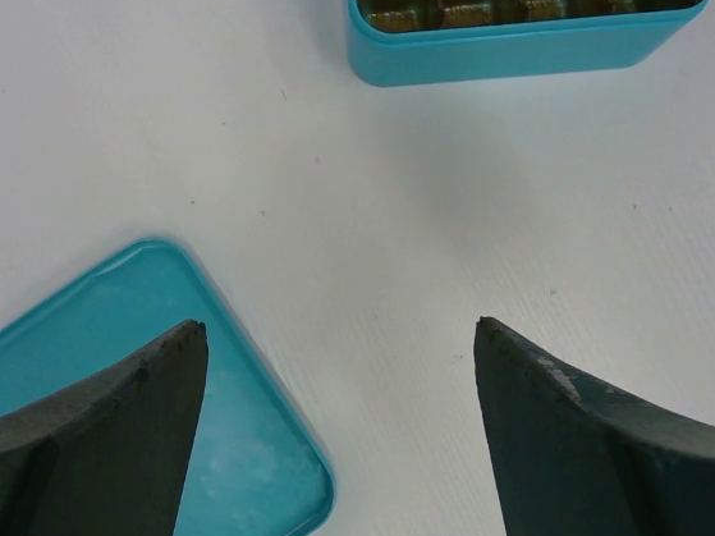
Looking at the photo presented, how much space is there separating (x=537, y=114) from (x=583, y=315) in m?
0.119

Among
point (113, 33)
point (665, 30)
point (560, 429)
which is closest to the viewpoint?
point (560, 429)

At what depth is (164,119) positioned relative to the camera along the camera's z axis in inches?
12.55

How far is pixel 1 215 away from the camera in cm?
31.4

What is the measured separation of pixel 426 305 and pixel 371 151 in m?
0.094

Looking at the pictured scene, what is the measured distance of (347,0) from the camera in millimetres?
268

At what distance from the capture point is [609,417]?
0.081 metres

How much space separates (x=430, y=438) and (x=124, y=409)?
24.3cm

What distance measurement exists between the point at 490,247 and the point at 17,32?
1.007 feet

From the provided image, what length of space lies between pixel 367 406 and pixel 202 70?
0.709 ft

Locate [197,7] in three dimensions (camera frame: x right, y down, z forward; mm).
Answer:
(-95, -155, 323)

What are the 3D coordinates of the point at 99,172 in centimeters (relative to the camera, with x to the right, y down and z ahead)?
(-15.0, -5.6, 31.6)

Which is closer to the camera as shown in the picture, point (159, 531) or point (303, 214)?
point (159, 531)

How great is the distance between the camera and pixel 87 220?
31.4 cm

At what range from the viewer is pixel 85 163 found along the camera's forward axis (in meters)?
0.316

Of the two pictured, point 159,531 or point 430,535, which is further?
point 430,535

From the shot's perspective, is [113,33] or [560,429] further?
[113,33]

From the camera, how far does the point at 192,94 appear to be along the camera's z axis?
0.320 m

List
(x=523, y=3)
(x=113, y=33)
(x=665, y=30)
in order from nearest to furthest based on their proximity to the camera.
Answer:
(x=665, y=30) → (x=523, y=3) → (x=113, y=33)

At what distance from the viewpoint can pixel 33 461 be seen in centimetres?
6.5

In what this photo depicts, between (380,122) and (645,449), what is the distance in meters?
0.277

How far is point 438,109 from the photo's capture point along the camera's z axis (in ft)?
1.054

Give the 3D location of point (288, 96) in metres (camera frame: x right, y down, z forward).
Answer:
(-0.041, -0.100, 0.321)
